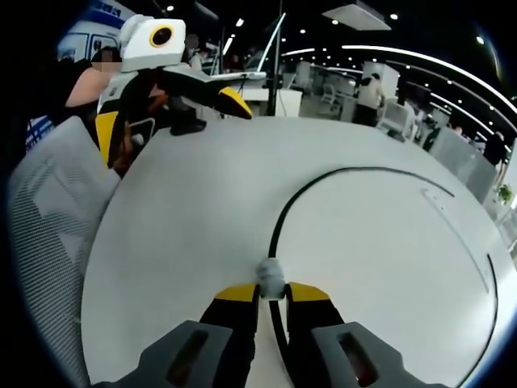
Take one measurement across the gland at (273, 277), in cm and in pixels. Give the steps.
Physical span ≈ 1.9 cm
Edges: (257, 281), (284, 276)
Span in the image = sqrt((284 - 257)^2 + (281 - 276)^2) = 27 px
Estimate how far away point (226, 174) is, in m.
0.248
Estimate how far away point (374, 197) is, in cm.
22.9
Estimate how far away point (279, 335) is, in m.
0.086
